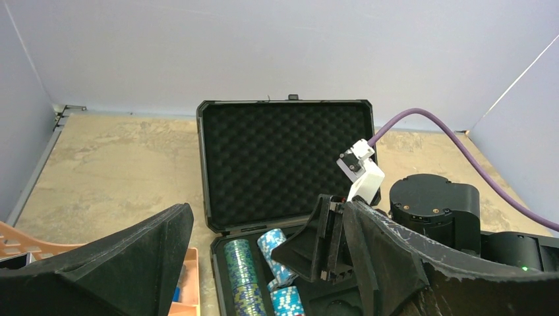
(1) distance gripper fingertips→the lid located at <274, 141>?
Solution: The gap between the jaw tips and the lid located at <274, 141> is about 35.7 centimeters.
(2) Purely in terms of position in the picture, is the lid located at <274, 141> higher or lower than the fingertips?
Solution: The lid located at <274, 141> is higher in the picture.
